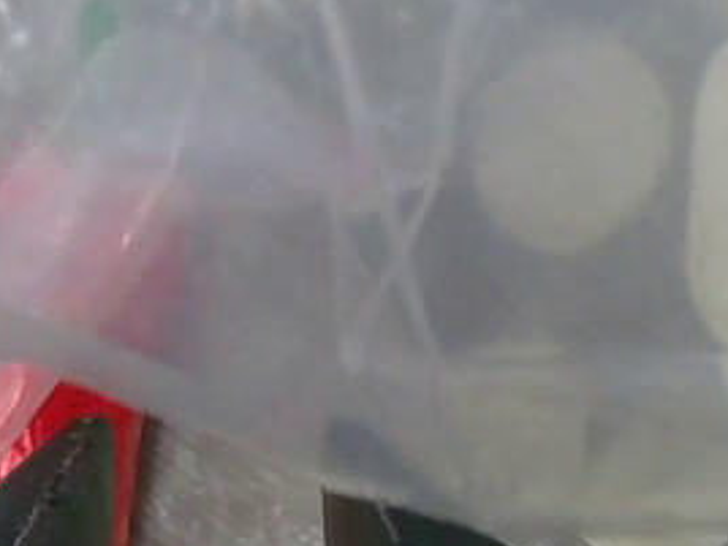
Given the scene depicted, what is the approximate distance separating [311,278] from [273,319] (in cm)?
1.0

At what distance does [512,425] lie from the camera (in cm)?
17.7

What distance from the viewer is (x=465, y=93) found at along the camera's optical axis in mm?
169

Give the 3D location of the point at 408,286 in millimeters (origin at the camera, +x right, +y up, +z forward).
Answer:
(7, -2, 178)

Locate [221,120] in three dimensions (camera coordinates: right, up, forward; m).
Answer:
(-0.024, 0.026, 0.180)

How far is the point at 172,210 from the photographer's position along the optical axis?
18.5 centimetres

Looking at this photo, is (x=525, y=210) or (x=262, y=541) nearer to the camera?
(x=525, y=210)

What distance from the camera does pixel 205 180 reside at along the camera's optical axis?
0.18m

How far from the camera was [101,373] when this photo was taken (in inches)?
7.63

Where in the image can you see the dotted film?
(585, 158)

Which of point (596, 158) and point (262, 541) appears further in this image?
point (262, 541)

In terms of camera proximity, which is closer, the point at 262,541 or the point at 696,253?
the point at 696,253

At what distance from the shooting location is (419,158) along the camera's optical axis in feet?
0.57

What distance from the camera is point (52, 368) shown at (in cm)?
19.6

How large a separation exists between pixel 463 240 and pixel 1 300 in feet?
0.29

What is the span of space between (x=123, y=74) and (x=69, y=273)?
38mm

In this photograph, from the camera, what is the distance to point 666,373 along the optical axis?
0.552 feet

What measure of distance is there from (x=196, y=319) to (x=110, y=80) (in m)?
0.04
